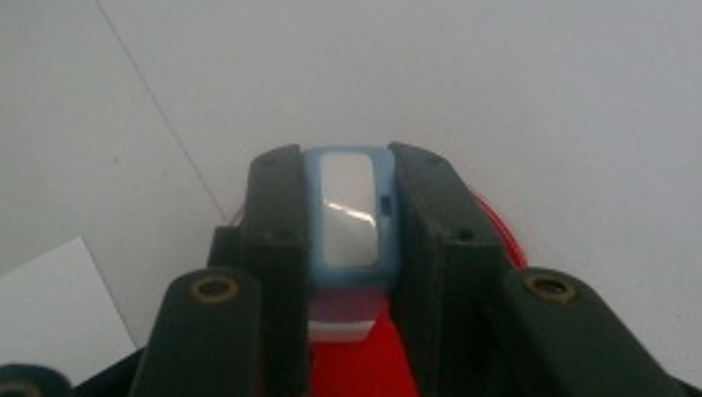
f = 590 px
Tell me the distance between the camera and the spot at (474, 36).
0.190 meters
How far does the round red dish at (371, 395) sit from the spot at (523, 373)?
0.074 meters
Estimate, in the real 3D scene, the distance from the spot at (580, 121) to the spot at (474, 36).
0.041 meters
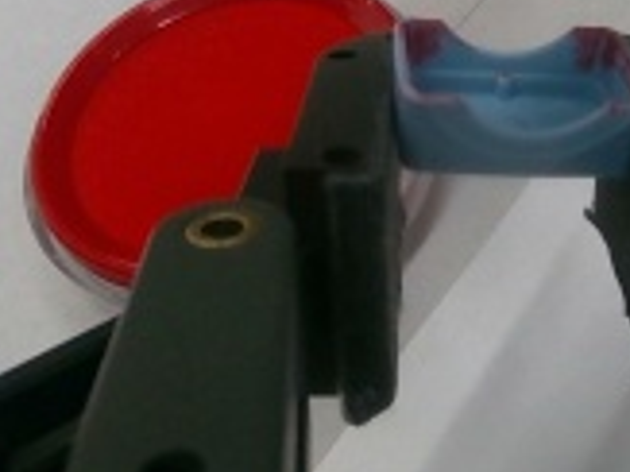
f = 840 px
Tell me the distance between the camera and the spot at (160, 160).
0.162 meters
How far does the spot at (44, 87) sit from the blue cap at (515, 102)?
0.150 meters
Estimate, in the real 3D scene, the distance from the spot at (160, 160) to the spot at (44, 206).
0.022 meters
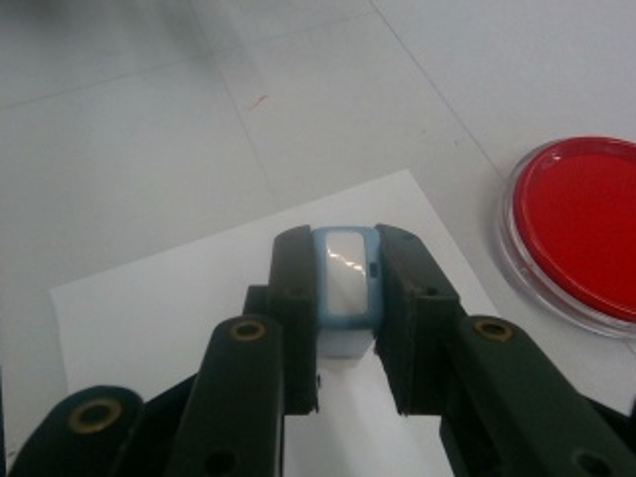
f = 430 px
Tell me the distance between the camera and the blue stamp at (344, 277).
0.090 meters
How far does the blue stamp at (344, 277) sit from the spot at (591, 313)?
0.101 meters
Estimate, in the real 3D scene, the distance from the spot at (358, 322) to the spot at (458, 30).
0.198 meters
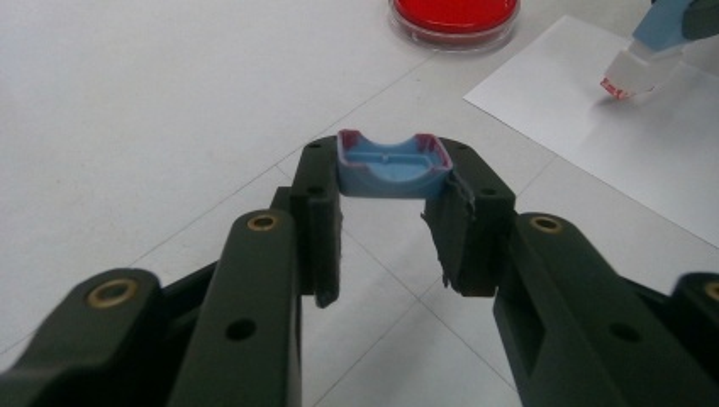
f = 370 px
Tell me the distance between the camera and the spot at (518, 219).
0.077 meters
How far does the white table at (153, 109) sit from the spot at (479, 219)?
0.196 meters
Estimate, in the real 3D scene, the distance from the spot at (153, 102) to the spot at (43, 175).
0.064 meters
